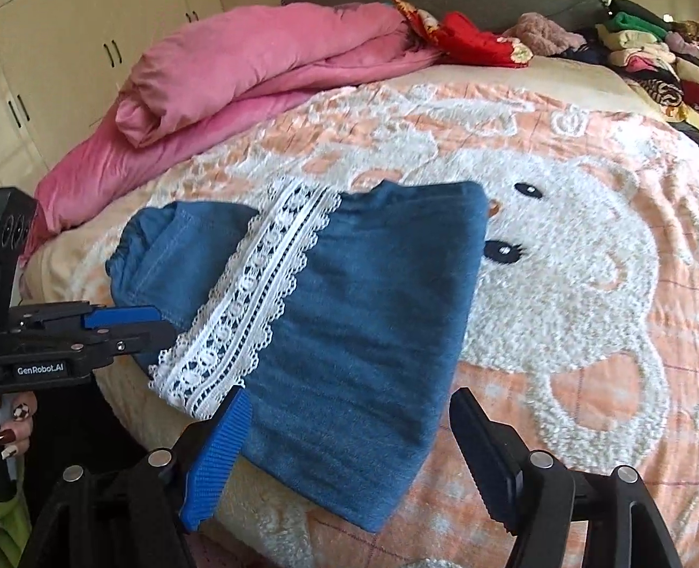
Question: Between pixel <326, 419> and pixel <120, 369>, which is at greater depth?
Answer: pixel <120, 369>

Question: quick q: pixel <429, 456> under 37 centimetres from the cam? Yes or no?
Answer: yes

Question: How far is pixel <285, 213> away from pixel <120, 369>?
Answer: 21.6 centimetres

